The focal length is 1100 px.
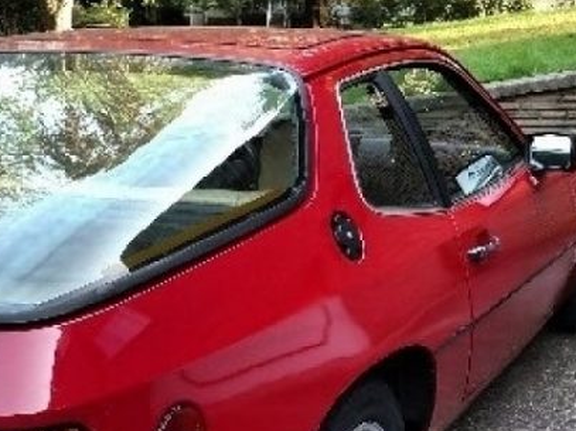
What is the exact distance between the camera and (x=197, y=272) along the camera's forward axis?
7.16ft

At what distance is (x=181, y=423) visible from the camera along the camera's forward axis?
6.75ft

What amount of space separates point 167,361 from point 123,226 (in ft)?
1.22

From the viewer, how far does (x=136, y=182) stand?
2511mm

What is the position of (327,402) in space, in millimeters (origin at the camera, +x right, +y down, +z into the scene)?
(89, 421, 2447)

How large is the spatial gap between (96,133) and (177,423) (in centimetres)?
94

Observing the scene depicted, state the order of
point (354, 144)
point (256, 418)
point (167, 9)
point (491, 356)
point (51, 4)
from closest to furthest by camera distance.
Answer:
1. point (256, 418)
2. point (354, 144)
3. point (491, 356)
4. point (51, 4)
5. point (167, 9)

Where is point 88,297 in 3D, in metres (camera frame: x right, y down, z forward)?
(-0.36, 0.15, 1.97)

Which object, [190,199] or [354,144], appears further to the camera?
[354,144]

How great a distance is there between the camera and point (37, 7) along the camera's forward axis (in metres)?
19.4

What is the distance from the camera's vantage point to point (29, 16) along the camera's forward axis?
19.8m

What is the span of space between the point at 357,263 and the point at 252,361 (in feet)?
1.76

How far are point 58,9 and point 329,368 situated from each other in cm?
1734

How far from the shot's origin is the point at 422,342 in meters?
2.92

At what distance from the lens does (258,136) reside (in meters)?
2.71

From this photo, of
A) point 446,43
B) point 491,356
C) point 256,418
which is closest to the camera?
point 256,418

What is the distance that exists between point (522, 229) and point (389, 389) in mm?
1082

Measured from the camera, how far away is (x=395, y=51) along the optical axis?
3.50 metres

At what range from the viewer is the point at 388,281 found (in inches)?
109

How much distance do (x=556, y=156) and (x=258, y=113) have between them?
1.44m

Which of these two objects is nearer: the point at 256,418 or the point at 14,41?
the point at 256,418

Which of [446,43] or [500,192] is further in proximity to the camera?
[446,43]

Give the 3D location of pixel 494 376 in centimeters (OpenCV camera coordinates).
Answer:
(70, 55, 368)
